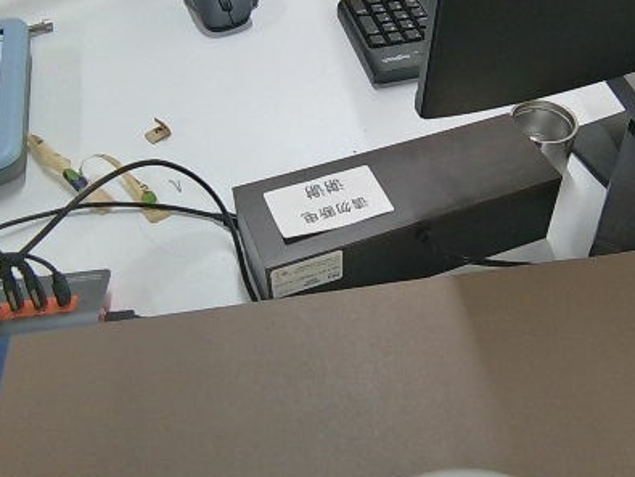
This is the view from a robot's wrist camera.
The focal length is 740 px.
> Please estimate how far pixel x=404, y=456 lies from pixel x=196, y=34. Answer in millimeters. Tell me briefly.
Straight line: 549 millimetres.
> From where this photo was taken, how far away is pixel x=507, y=79 in millimeters? Tell me briefly.
Around 462 millimetres.
> which of pixel x=404, y=456 and pixel x=500, y=256 does the camera see from farther away
Answer in a sentence.
I think pixel x=500, y=256.
> Which one is closer to the lens, pixel x=131, y=394 or pixel x=261, y=201, in this image? Answer in a sentence.
Pixel x=131, y=394 is closest.
> please estimate depth for pixel x=196, y=34
Answer in millimeters. Tell me briefly.
Around 778 millimetres.
> Range to pixel x=52, y=375 in millimeters? Tell me briefly.
400 millimetres or so.
> What's the 3D distance pixel x=131, y=394 to pixel x=500, y=256 in millimeters? Answer in a sentence.
I get 300 millimetres.
> need distance pixel x=261, y=201 to pixel x=52, y=375
Answer in millimeters. Tell me briefly.
approx 184 millimetres
